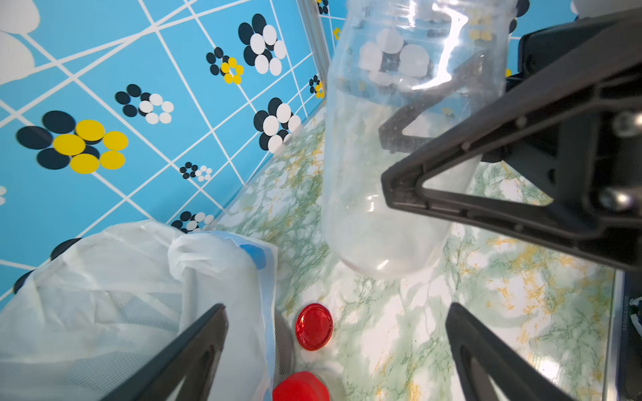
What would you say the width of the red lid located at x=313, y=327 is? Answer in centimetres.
About 6 centimetres

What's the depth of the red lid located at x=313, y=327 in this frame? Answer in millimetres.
About 384 millimetres

